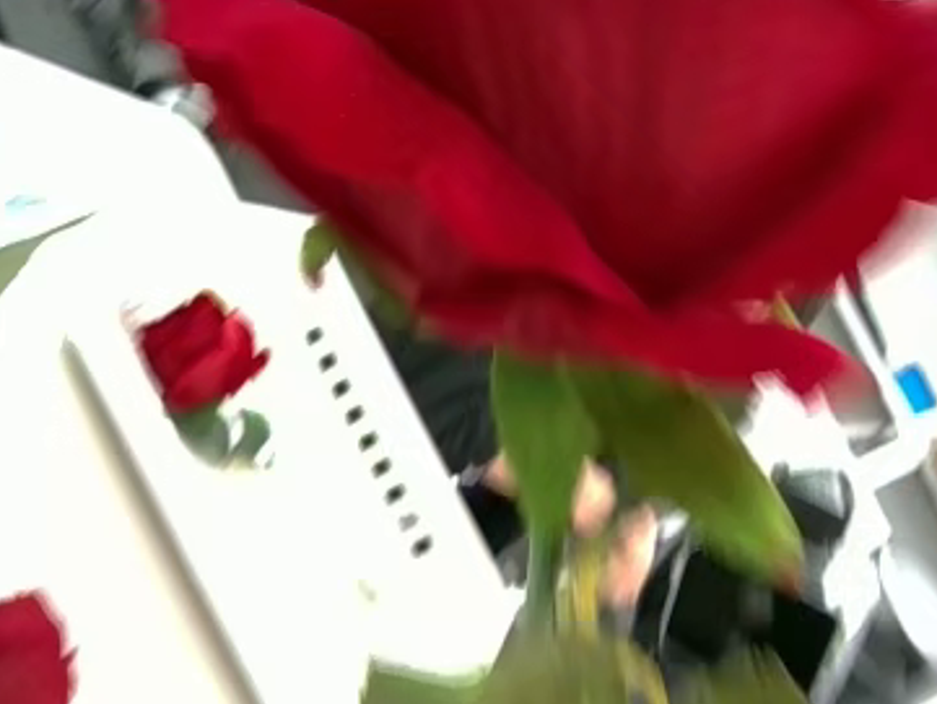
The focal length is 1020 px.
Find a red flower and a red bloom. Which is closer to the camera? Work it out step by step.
Red flower: at (203, 352), depth ≈ 67.0 cm
Red bloom: at (9, 687), depth ≈ 37.5 cm
Depths: 37.5 < 67.0
Closer: red bloom
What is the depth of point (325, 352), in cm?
85.2
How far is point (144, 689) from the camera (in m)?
0.545
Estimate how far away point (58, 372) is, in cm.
61.4
